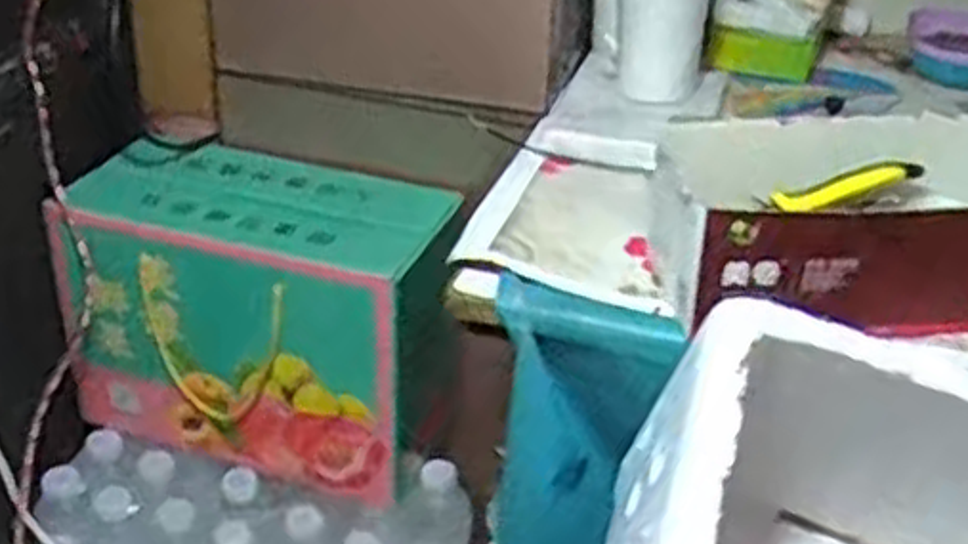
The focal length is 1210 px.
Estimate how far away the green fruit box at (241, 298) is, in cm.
110.2
